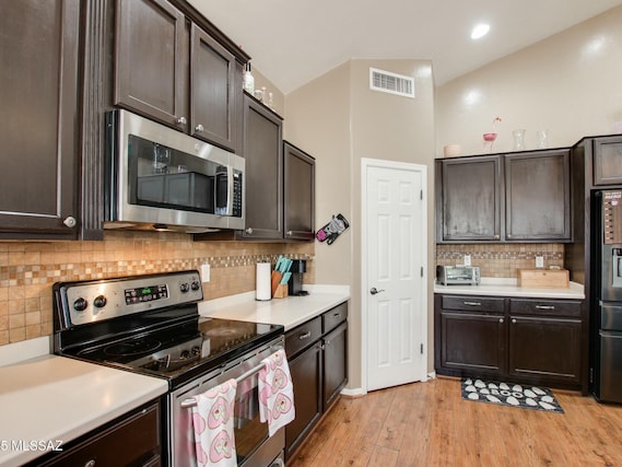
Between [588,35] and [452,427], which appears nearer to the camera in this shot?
[452,427]

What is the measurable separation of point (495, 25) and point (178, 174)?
327cm

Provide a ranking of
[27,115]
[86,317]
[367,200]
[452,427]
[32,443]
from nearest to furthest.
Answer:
1. [32,443]
2. [27,115]
3. [86,317]
4. [452,427]
5. [367,200]

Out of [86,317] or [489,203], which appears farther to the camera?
[489,203]

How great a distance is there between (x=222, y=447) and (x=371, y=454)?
1.32 metres

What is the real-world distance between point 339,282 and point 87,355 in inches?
78.4

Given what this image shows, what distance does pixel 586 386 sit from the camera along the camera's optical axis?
9.38 ft

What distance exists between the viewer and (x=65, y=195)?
1.07 meters

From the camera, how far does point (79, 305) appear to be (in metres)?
1.38

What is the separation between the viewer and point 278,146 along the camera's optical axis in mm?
2382

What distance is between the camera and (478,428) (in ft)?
7.85

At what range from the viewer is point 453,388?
3.04 metres

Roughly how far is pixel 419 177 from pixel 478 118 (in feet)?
4.27

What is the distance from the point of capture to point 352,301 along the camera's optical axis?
2.92 meters

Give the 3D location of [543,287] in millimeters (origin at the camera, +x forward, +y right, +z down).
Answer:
(3256, 2319, 533)

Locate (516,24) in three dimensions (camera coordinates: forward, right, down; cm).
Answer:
(315, 197, -200)

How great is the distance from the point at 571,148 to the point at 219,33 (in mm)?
3303

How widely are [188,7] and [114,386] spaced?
1585mm

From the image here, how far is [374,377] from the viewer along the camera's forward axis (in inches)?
117

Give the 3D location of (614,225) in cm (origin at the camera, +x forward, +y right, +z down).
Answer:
(268, 250, -6)

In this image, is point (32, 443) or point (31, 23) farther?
point (31, 23)

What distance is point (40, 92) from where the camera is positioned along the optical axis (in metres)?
1.01

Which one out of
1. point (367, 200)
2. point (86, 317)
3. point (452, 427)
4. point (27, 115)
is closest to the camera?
point (27, 115)
